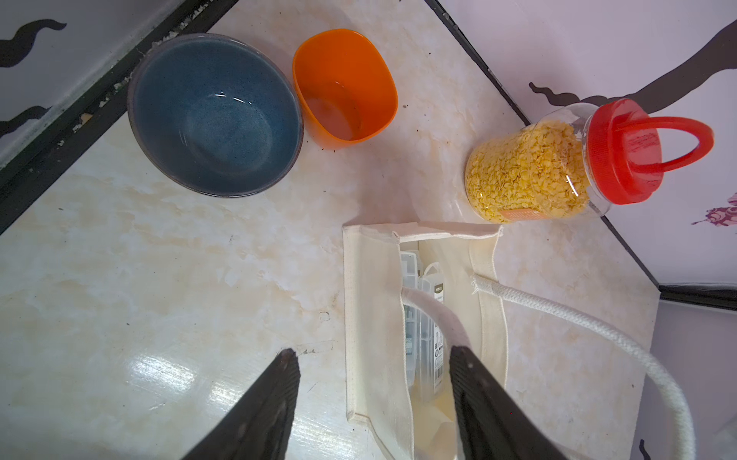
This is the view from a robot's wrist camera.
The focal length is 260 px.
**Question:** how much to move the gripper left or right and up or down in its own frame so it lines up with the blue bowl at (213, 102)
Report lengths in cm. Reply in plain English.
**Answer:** Go 17.3 cm left and 6.9 cm up.

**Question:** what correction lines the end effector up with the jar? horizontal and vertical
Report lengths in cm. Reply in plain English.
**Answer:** Adjust 24.1 cm right and 1.2 cm up.

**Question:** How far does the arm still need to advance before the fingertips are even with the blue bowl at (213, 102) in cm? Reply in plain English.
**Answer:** Still 24.5 cm.

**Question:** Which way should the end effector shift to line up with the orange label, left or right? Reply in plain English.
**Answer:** It's right for the orange label.

